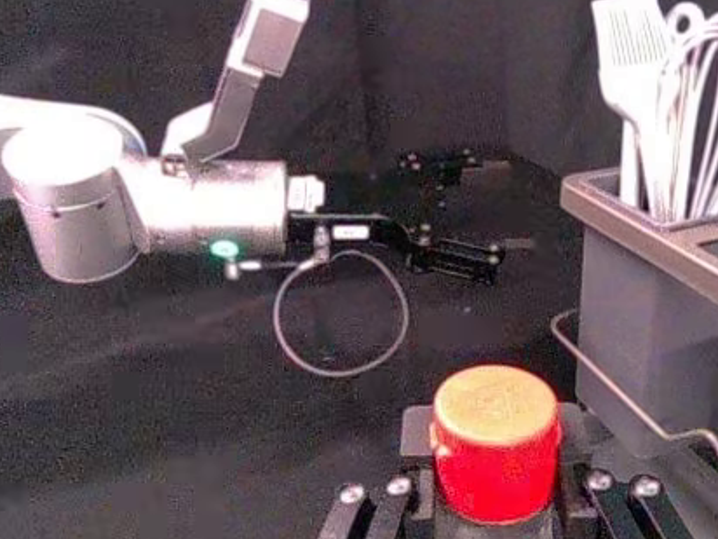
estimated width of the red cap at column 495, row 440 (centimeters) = 2.4
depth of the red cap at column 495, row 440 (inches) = 4.9
